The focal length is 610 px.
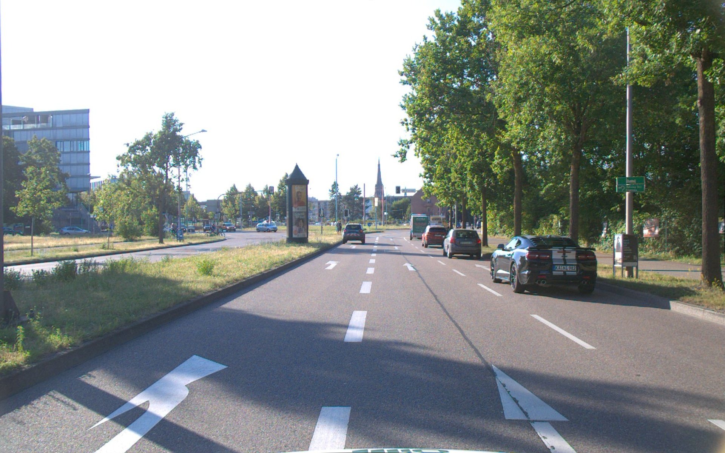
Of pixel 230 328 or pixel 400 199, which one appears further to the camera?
pixel 400 199

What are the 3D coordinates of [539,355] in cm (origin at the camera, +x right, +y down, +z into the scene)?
(209, 154, 743)

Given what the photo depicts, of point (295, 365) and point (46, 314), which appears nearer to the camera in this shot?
point (295, 365)

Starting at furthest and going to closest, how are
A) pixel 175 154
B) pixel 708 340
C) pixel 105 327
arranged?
pixel 175 154
pixel 708 340
pixel 105 327

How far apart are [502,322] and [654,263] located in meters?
15.8

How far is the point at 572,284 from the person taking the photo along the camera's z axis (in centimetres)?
1324

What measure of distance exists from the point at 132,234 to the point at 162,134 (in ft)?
49.6

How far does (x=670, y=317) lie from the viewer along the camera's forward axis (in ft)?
35.1

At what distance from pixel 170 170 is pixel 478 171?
93.1 feet

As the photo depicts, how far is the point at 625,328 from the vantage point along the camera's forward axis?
373 inches

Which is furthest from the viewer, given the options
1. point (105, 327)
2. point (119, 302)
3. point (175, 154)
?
point (175, 154)

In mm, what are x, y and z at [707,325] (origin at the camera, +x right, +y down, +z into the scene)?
(5423, 1576, 9760)

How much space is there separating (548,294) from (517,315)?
3772 mm

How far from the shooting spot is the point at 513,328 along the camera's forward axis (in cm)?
940

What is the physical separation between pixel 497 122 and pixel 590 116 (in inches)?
329

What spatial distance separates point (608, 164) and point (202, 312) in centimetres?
2732

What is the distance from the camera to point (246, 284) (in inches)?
590

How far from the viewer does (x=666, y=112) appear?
69.9ft

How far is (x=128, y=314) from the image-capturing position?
8942 mm

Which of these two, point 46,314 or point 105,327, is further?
point 46,314

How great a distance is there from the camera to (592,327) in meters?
9.53

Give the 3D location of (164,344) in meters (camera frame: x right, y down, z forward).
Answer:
(-2.64, 1.50, 7.86)

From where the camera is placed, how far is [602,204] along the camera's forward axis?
34579 millimetres
